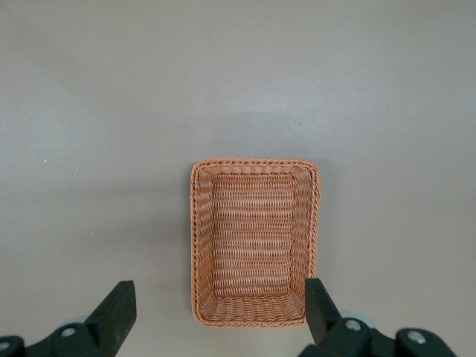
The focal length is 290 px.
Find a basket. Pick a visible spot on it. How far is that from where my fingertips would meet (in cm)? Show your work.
Where the fingertips would meet: at (220, 284), depth ~ 16.4 cm
Basket: at (255, 206), depth ~ 60.4 cm
Forward = object depth - fingertip depth = 60.4 - 16.4 = 44.0 cm
Right of the fingertips ~ 4.3 cm
Down from the fingertips ~ -0.4 cm
Straight-line distance = sqrt(forward**2 + right**2 + down**2) = sqrt(44.0**2 + 4.3**2 + (-0.4)**2) = 44.2 cm
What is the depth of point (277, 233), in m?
0.611
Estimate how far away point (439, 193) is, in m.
0.600
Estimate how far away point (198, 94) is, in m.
0.578
